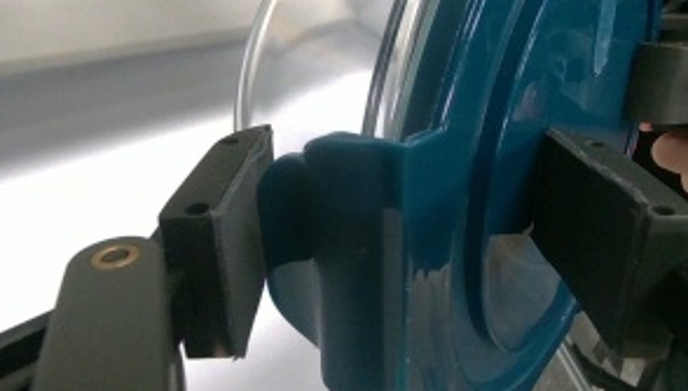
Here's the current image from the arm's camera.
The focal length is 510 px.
[request] Estimate the camera's range to the surface at (427, 228). Tell me briefly.
[reply] Roughly 87 mm from the viewpoint.
[request] What's the distance to the surface at (104, 47) from the camera position? Answer in a sentence.
[reply] I'd say 263 mm.
[request] How far away does the surface at (420, 104) sit from the point where this was shot? Answer in a sentence.
[reply] It's roughly 87 mm from the lens.
[request] Could you check which is nearer to the camera, the surface at (473, 29) or the surface at (672, 55)? Tell me briefly.
[reply] Going with the surface at (473, 29).
[request] Say the depth of the surface at (359, 181). Answer in a sentence.
[reply] I'd estimate 83 mm.
[request] How far is the surface at (359, 181) to the surface at (473, 29)? Tell me briefly.
[reply] About 32 mm, straight-line.
[request] From this vantage point, how far off is the surface at (164, 83)? Tell me briefly.
[reply] Around 290 mm.
[request] Please estimate how far the surface at (164, 83) lies from the surface at (672, 55). Tell me briefly.
[reply] ~248 mm
